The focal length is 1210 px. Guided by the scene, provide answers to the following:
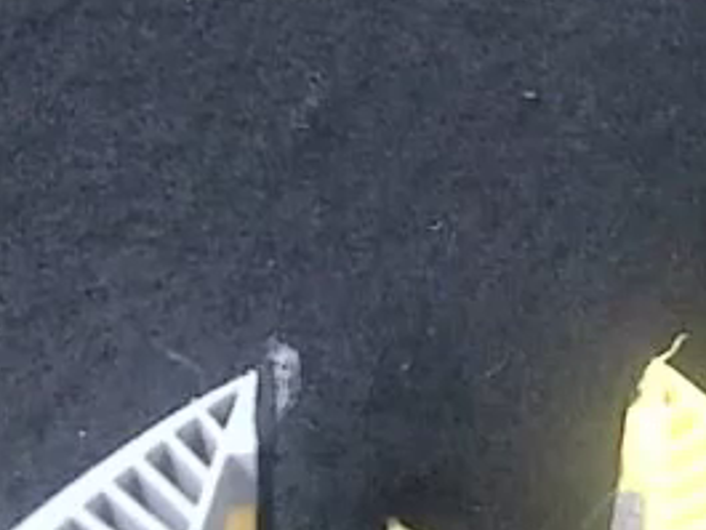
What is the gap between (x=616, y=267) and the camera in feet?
0.554

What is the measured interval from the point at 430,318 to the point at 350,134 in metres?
0.032

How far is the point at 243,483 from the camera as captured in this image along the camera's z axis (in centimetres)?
11.0

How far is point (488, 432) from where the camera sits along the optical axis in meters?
0.160

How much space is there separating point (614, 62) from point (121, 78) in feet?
0.248

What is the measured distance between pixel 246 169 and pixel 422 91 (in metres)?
0.029

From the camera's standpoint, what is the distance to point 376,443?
16.1cm

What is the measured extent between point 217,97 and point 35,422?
0.055 m

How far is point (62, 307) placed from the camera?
0.565 ft

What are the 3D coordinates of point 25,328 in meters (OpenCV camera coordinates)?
(-0.045, 0.009, 0.171)

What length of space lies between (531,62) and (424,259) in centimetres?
3.7

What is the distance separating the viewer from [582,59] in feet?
0.602

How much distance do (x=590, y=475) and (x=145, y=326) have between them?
64 mm

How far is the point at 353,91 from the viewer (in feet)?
0.602

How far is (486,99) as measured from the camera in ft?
0.596

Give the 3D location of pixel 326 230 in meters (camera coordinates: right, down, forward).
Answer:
(-0.004, -0.005, 0.174)

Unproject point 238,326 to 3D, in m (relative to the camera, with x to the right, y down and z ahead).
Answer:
(-0.016, 0.009, 0.169)

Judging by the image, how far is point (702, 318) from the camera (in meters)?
0.165
